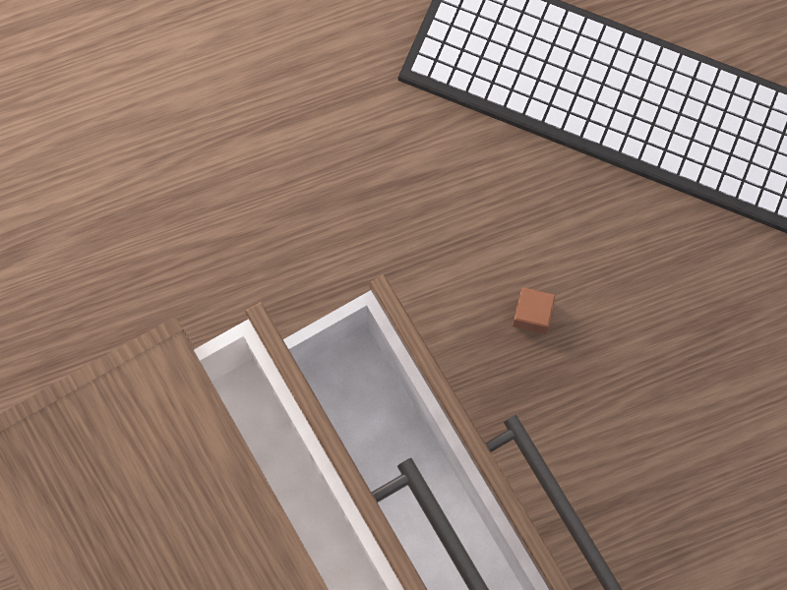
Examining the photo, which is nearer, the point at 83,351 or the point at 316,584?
the point at 316,584

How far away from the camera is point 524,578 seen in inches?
42.70

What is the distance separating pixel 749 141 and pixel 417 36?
12.69 inches

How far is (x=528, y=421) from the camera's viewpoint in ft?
4.551

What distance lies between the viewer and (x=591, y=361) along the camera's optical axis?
1.400m

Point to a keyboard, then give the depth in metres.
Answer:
(612, 97), 1.440 metres

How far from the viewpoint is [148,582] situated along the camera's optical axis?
0.926 m

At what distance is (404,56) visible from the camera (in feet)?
4.814

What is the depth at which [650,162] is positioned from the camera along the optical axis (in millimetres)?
1426

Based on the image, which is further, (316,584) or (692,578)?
(692,578)

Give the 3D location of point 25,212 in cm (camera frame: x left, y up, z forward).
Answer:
(33.9, 7.6, 143.1)

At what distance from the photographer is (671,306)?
1412mm

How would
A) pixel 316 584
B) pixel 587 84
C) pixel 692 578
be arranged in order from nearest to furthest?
pixel 316 584 → pixel 692 578 → pixel 587 84

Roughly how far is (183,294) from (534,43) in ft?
1.315

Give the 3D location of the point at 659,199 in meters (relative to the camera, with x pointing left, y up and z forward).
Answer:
(-0.246, 0.089, 1.435)

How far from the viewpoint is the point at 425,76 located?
4.750ft

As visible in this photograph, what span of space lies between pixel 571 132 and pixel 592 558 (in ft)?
1.579

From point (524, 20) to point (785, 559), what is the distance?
545 mm
